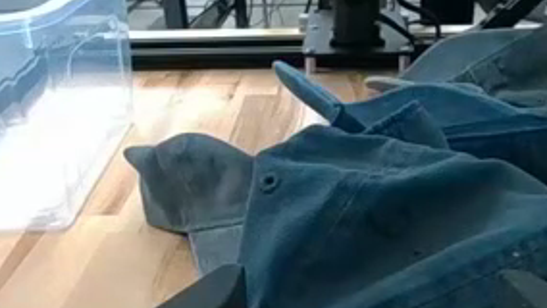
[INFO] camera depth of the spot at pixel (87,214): 462 mm
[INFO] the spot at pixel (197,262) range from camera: 392 mm
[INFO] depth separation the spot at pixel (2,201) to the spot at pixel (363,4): 276 mm
